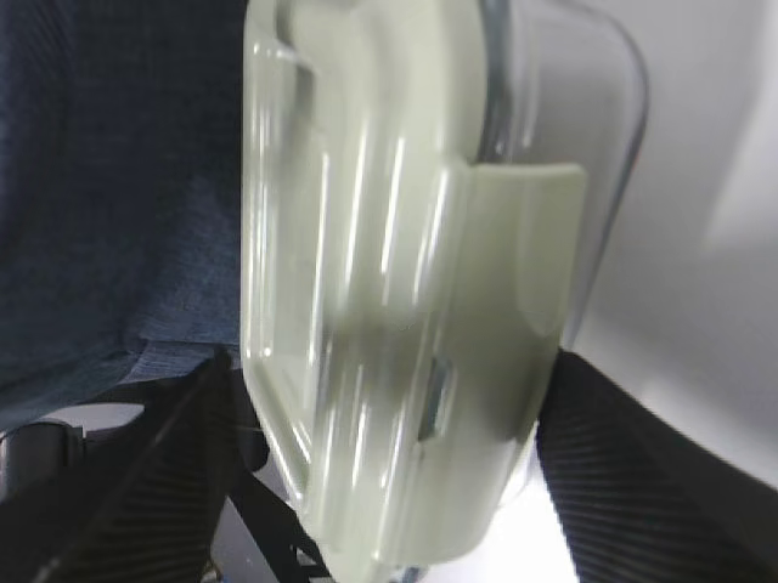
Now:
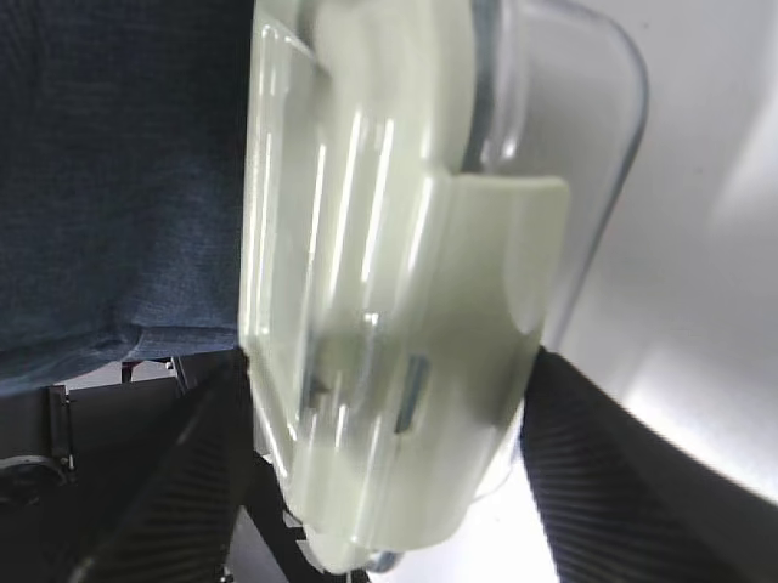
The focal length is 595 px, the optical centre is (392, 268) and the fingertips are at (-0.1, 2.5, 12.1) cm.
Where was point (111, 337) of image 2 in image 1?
[117, 348]
